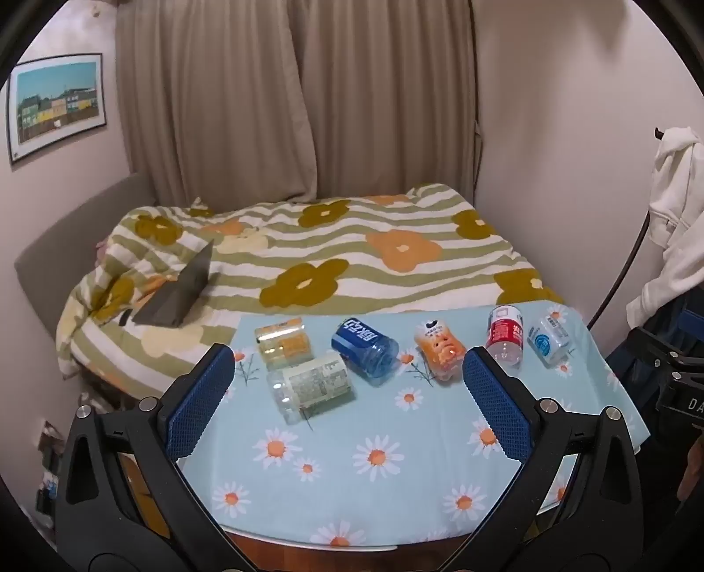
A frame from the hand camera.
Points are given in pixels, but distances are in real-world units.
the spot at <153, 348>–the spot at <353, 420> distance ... 70.9 cm
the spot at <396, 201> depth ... 144.1 cm
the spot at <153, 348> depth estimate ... 66.7 cm
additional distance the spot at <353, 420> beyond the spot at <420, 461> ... 6.0 cm
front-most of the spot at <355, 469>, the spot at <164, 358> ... the spot at <355, 469>
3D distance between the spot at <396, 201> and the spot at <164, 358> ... 130.7 cm
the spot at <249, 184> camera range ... 146.8 cm
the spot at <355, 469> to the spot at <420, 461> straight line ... 8.3 cm
